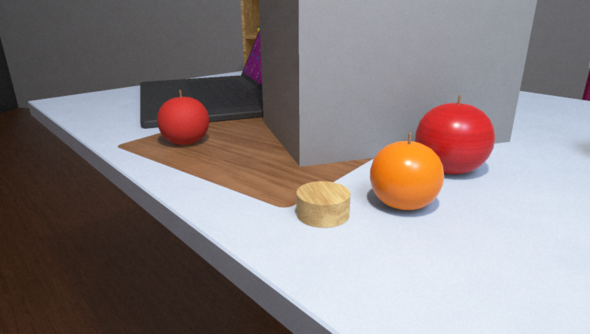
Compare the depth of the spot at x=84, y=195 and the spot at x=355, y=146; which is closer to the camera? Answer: The spot at x=355, y=146.
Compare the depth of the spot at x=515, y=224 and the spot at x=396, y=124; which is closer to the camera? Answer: The spot at x=515, y=224.
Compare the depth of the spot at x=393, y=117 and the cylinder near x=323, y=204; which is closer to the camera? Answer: The cylinder near x=323, y=204.
